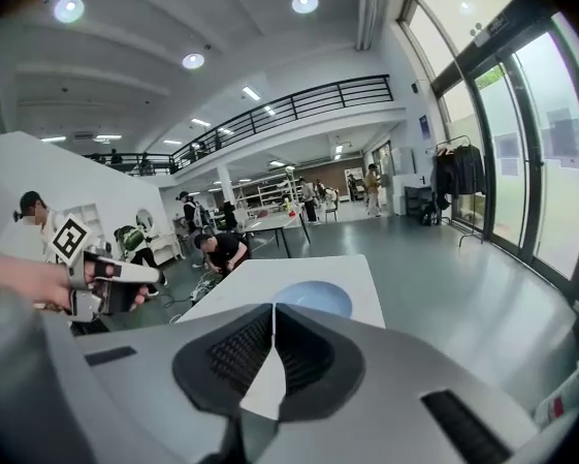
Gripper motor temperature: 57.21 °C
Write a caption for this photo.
A gripper's-eye view of a white table in a bright, high-ceilinged workspace with people working in the background.
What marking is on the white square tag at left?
A black-and-white, blocky fiducial-style pattern
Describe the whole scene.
Dark gripper fingers point toward a white table with a pale, round, plate-like object on it, while a hand at the left holds another device with a square tag. Behind them is a large white room with a grey floor, an upper level with black railings, and several people. Tall glass doors and a rack of dark clothes are on the right.
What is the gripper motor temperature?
The gripper motor temperature is 57.21 °C.
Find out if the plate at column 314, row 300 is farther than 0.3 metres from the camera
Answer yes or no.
yes
